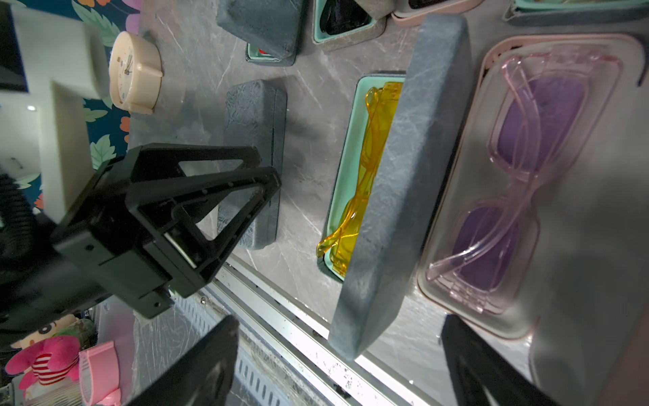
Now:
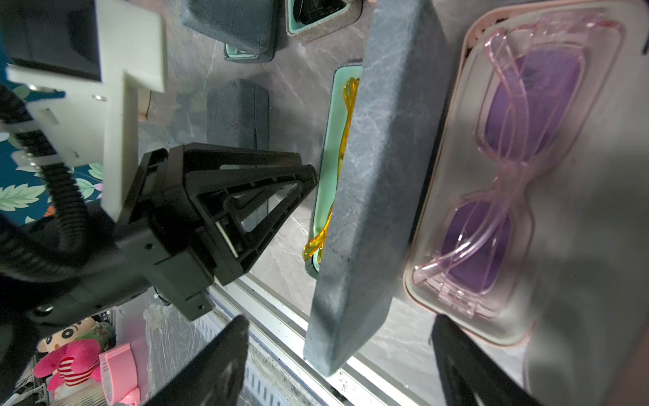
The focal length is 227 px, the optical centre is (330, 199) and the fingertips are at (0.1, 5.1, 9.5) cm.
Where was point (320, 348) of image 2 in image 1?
[347, 331]
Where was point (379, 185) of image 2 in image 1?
[414, 182]
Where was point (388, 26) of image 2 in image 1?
[432, 45]
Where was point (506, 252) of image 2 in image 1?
[513, 254]
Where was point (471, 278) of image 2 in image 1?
[480, 277]
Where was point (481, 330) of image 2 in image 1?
[488, 325]
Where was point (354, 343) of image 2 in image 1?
[375, 330]
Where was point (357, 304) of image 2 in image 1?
[382, 292]
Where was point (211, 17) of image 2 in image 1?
[245, 20]
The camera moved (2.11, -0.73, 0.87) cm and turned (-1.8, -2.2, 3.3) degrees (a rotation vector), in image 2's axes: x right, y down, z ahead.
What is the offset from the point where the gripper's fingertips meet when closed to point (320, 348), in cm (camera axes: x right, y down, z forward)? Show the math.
Match in image 1: (347, 331)
Lens distortion: small
Corrected for the turn = (347, 331) rotated by (1.8, 2.2, -3.3) degrees = (363, 321)
Shift in x = 363 - 320 = 43 px
Pixels from centre = 363 - 330 = 33 px
Depth = (focal length × move right - pixels from centre × move ahead) / shift = (227 × 2.11 - 33 × 0.87) / 43 = (478.97 - 28.71) / 43 = 450.26 / 43 = 10.5 cm
Right of the camera ≈ -0.5 cm
Down from the camera ≈ 6.4 cm
Offset = (right, down, depth) - fingertips = (-0.5, 6.4, 10.5) - (0.1, 5.1, 9.5) = (-0.6, 1.3, 1.0) cm
Would the fingertips close on that exact spot? maybe
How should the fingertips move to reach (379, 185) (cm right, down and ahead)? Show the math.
Match in image 1: (414, 182)
Lens distortion: small
Corrected for the turn = (414, 182) rotated by (1.8, 2.2, -3.3) degrees = (423, 169)
Shift in x = 423 - 379 = 44 px
Pixels from centre = 423 - 330 = 93 px
Depth = (focal length × move right - pixels from centre × move ahead) / shift = (227 × 2.11 - 93 × 0.87) / 44 = (478.97 - 80.91) / 44 = 398.06 / 44 = 9.0 cm
Right of the camera = (x - centre x) × depth / focal length = (379 - 330) × 9.0 / 227 = 1.9 cm
Down from the camera = (y - centre y) × depth / focal length = (185 - 199) × 9.0 / 227 = -0.6 cm
Offset = (right, down, depth) - fingertips = (1.9, -0.6, 9.0) - (0.1, 5.1, 9.5) = (1.8, -5.7, -0.5) cm
Would the fingertips close on that exact spot? no
